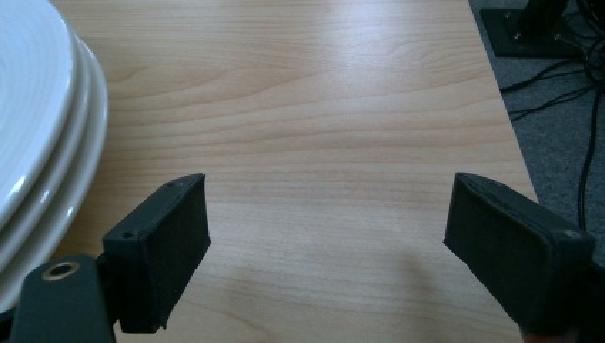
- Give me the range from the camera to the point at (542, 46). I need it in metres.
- 1.263 m
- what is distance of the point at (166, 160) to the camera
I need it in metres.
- 0.150 m
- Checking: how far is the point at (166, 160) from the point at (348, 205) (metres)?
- 0.090 m
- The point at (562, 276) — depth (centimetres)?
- 6.0 cm
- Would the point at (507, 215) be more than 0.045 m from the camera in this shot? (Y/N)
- Y
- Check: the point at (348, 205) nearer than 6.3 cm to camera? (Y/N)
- N
